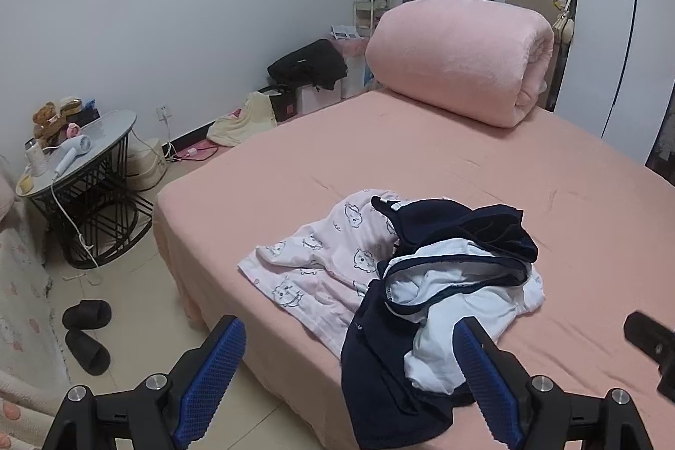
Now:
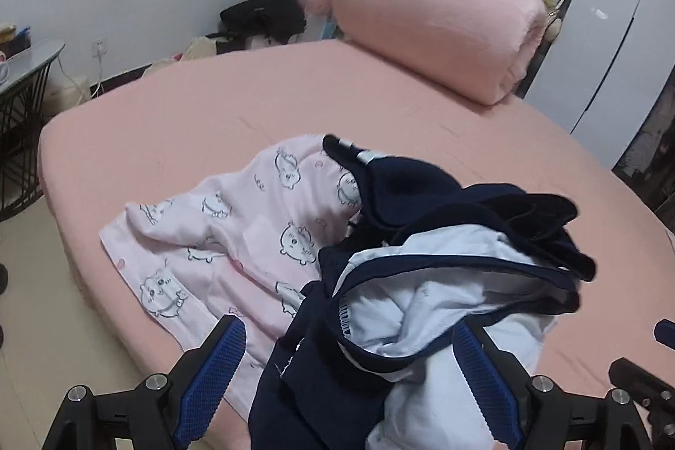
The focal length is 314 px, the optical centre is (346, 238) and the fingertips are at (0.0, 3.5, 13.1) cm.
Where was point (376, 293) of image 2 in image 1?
[404, 279]
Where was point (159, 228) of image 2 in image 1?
[280, 258]
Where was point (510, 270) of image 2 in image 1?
[476, 260]
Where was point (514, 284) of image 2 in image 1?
[484, 269]
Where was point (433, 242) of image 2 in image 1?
[431, 250]
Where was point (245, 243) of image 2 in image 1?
[333, 262]
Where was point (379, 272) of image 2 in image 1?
[403, 267]
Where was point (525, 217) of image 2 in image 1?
[486, 229]
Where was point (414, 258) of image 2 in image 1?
[421, 259]
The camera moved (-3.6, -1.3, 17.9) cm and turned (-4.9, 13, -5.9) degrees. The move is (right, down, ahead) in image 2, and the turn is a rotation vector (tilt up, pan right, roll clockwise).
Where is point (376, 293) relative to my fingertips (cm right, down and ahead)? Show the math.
Match in image 1: (404, 279)
Lens distortion: small
Without the rotation = (404, 279) rotated by (4.9, -13, 5.9) degrees = (329, 253)
Disparity in x = 329 - 376 = -47 px
Pixels from centre = 329 - 346 = -17 px
Depth = (focal length * move right - pixels from centre * move ahead) / disparity = (314 * (-3.6) - (-17) * 17.9) / (-47) = (-1130.4 - (-304.3)) / (-47) = -826.1 / (-47) = 17.6 cm
Right of the camera = (x - centre x) * depth / focal length = (376 - 346) * 17.6 / 314 = 1.7 cm
Down from the camera = (y - centre y) * depth / focal length = (293 - 238) * 17.6 / 314 = 3.1 cm
Offset = (right, down, depth) - fingertips = (1.7, 3.1, 17.6) - (0.0, 3.5, 13.1) = (1.7, -0.4, 4.5) cm
Is that point where the fingertips would close? no
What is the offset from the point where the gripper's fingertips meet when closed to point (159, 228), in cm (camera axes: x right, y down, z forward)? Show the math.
Match in image 1: (280, 258)
Lens distortion: too large to triangulate
Depth: about 21.6 cm
Right of the camera: about -14.8 cm
Down from the camera: about -0.8 cm
Offset = (right, down, depth) - fingertips = (-14.8, -0.8, 21.6) - (0.0, 3.5, 13.1) = (-14.8, -4.3, 8.5) cm
Is that point where the fingertips would close? no
